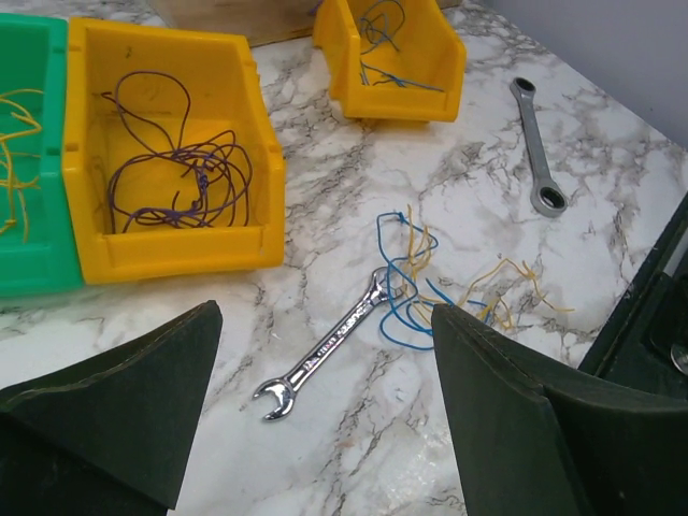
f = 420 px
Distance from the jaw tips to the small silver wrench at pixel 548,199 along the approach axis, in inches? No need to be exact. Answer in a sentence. The gripper's remaining advance to be level with the small silver wrench at pixel 548,199 is 10 inches.
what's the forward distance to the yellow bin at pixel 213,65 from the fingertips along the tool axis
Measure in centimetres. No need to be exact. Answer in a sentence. Looking down the gripper's axis, the fingertips are behind the yellow bin at pixel 213,65 by 25 centimetres.
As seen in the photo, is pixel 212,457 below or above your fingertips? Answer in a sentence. In the photo, pixel 212,457 is below the fingertips.
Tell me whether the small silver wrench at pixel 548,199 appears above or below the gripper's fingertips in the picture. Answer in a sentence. In the picture, the small silver wrench at pixel 548,199 is above the gripper's fingertips.
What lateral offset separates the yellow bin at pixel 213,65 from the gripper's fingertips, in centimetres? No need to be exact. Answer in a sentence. With respect to the gripper tips, the lateral displacement of the yellow bin at pixel 213,65 is 10 centimetres to the left.
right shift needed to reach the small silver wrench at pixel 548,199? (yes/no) Yes.
